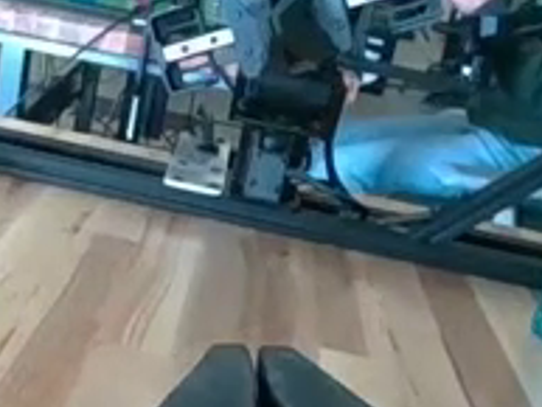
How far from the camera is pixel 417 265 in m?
0.77

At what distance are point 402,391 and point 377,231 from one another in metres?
0.24

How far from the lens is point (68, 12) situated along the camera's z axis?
73.47 inches

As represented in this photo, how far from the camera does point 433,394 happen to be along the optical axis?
0.55 m

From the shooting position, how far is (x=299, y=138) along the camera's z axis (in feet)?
2.48

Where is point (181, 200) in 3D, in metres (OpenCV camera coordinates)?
(-0.077, -0.002, 0.762)

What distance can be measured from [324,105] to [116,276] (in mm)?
233

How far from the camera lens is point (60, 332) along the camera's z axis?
1.684ft

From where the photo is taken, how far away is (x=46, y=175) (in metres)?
0.76

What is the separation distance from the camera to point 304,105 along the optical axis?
0.73 m

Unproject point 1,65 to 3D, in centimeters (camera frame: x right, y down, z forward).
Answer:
(-54.8, -27.9, 181.0)

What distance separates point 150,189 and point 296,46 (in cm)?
23.5

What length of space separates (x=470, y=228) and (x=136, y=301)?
0.32m

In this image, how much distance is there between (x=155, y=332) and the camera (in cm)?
54.2

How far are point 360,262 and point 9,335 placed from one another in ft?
1.09

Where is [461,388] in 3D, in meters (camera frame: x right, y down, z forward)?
(0.115, 0.113, 0.565)

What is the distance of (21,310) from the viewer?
52.8 centimetres
